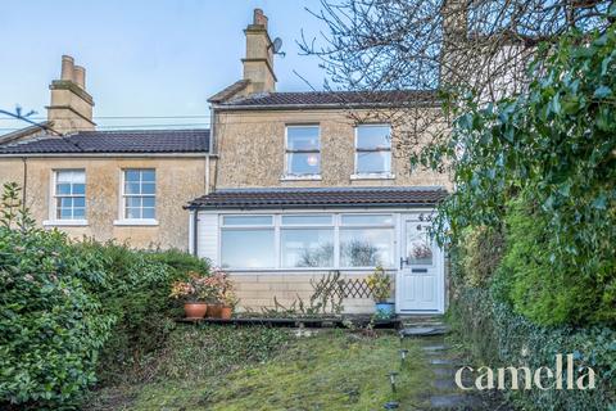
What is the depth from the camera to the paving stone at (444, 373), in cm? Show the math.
Edge pixels: (433, 372), (454, 373)
Physical size across the view ≈ 29.0 cm
Size in the image = √((454 - 433)² + (373 - 372)²) = 21 px
Focal length ≈ 540 px
Depth = focal length × physical size / size in the image = 540 × 29.0 / 21 = 745.7 cm
